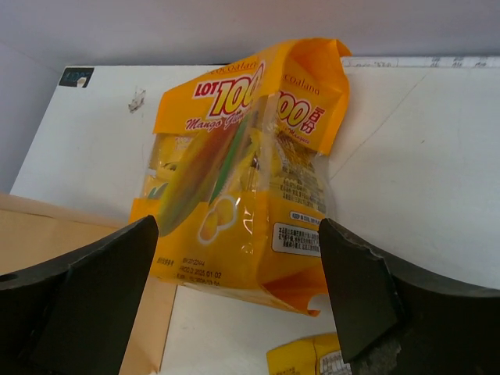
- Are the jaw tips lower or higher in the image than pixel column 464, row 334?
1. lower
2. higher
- 2
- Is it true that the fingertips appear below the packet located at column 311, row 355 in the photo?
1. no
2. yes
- 1
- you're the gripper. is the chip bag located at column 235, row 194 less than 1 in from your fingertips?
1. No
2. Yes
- 2
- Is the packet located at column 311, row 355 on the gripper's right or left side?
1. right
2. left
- 1
